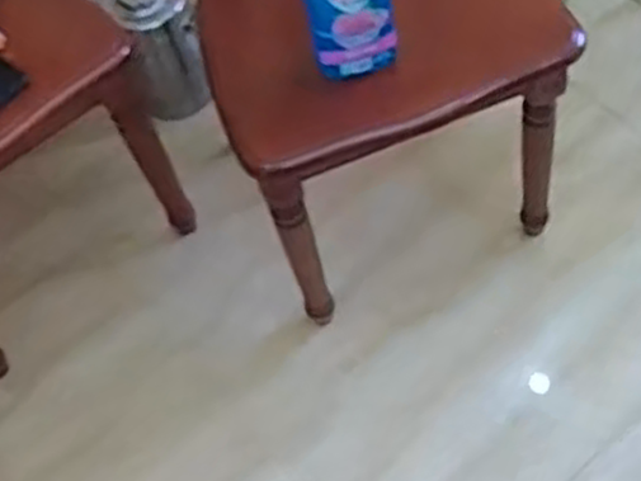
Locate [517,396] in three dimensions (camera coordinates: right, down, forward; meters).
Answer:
(0.289, 0.227, 1.343)

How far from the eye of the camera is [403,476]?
129.5 centimetres

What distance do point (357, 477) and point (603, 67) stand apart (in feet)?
2.810

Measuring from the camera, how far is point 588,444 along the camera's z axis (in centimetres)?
129.2

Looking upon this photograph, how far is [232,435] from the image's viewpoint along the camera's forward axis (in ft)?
4.525

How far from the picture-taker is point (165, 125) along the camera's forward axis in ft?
5.328

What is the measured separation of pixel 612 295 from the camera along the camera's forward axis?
1.412 meters

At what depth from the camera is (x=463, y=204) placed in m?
1.585

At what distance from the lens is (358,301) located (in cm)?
145.5

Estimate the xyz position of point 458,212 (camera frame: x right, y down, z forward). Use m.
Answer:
(0.240, -0.046, 1.588)

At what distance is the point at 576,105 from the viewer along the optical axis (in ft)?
5.307

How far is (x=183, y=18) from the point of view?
1.573 metres

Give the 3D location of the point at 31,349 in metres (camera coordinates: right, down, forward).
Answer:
(-0.438, 0.170, 1.481)
